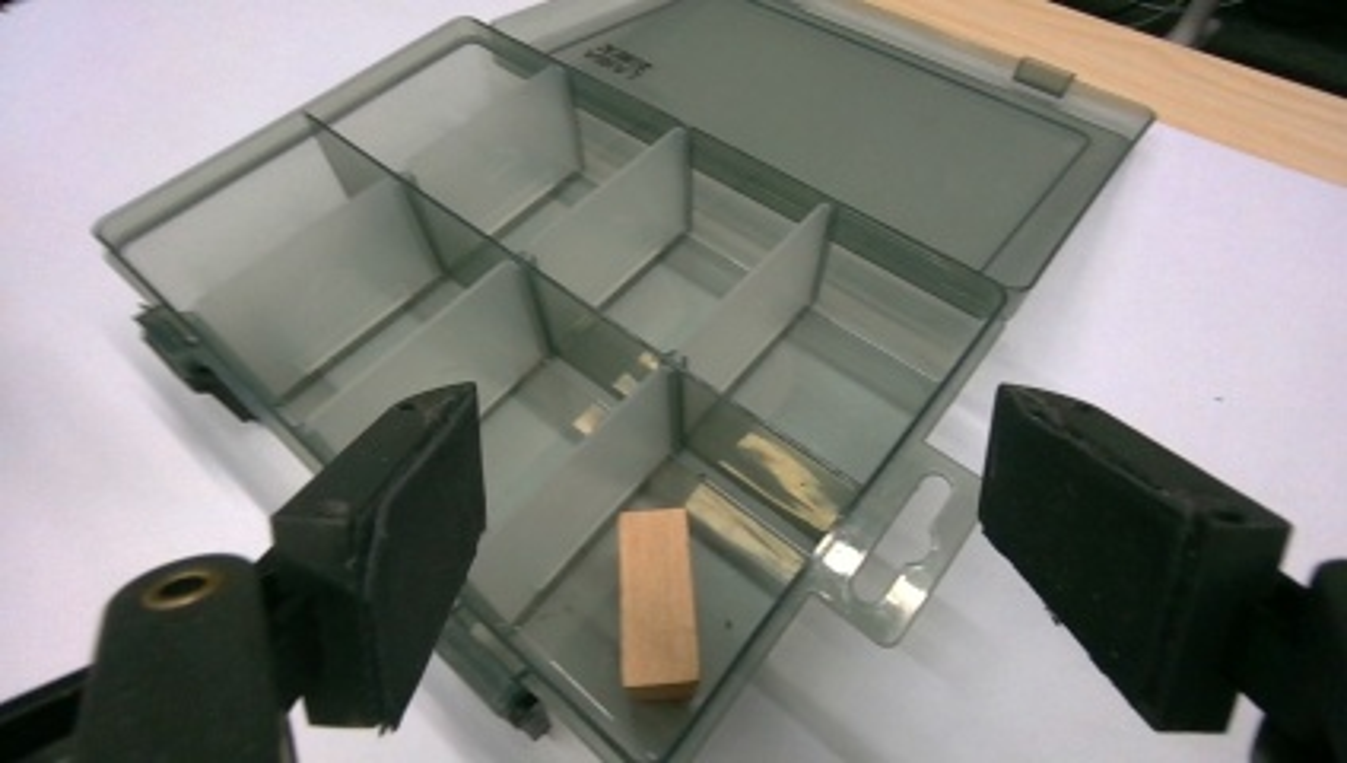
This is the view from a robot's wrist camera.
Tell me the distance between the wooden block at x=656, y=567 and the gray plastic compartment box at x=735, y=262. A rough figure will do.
About 0.11 m
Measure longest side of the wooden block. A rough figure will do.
About 0.04 m
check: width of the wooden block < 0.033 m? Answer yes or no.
Yes
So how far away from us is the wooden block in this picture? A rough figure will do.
About 0.14 m
